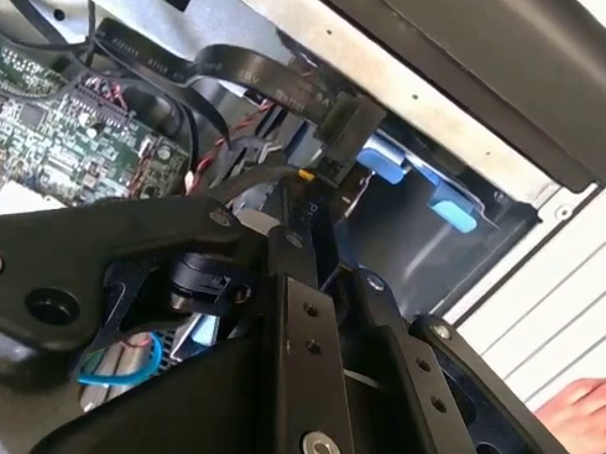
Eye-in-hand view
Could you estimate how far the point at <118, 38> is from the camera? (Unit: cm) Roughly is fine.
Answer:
14 cm
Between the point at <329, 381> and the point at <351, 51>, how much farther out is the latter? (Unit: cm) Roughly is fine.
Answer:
4 cm
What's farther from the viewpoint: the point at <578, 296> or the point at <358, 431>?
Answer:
the point at <578, 296>
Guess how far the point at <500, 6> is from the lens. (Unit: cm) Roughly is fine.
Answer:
12 cm
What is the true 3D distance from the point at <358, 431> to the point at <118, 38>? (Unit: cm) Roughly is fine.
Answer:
12 cm
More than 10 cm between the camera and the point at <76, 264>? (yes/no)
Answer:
no
